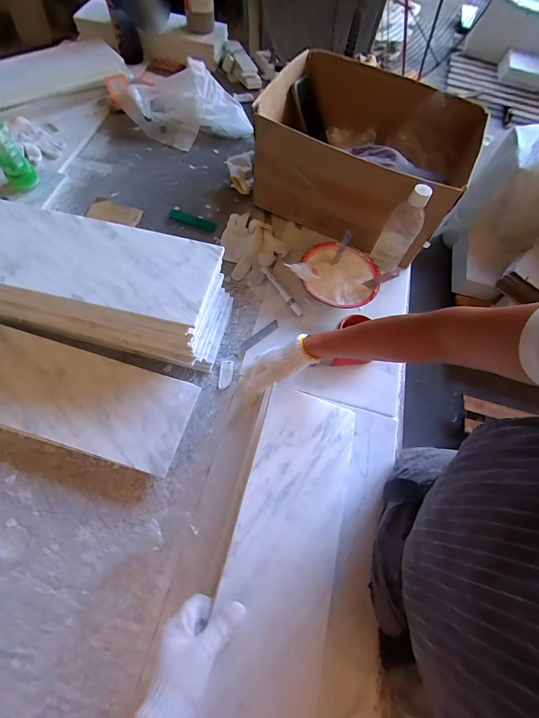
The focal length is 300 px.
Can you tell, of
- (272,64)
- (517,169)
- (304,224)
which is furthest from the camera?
(517,169)

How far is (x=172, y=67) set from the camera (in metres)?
1.004

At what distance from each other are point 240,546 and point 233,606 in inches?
2.34

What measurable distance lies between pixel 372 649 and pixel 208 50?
1.580m

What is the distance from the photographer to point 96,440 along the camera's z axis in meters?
0.478

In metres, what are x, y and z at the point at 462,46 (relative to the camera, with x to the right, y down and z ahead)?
(1.108, -1.797, 1.750)

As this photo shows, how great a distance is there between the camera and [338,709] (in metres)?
0.397

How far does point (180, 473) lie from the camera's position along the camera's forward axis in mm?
515

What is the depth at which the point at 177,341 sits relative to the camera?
1.559 feet

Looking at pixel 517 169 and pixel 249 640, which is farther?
pixel 517 169

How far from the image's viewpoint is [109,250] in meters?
0.476

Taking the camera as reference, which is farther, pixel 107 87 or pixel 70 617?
pixel 107 87

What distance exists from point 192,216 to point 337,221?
0.353 metres

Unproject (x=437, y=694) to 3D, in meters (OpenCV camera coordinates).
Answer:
(0.115, 0.231, 0.210)

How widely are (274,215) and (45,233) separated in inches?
19.06

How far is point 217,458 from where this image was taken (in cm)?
53.0

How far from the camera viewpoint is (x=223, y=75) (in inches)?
40.60

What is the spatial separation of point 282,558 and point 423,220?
0.600 m

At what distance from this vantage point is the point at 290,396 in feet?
1.601

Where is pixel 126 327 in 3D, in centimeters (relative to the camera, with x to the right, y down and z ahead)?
(-22.5, -4.9, 47.9)

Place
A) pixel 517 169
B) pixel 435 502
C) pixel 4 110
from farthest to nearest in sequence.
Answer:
1. pixel 517 169
2. pixel 4 110
3. pixel 435 502

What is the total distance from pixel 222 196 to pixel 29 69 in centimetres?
65.5
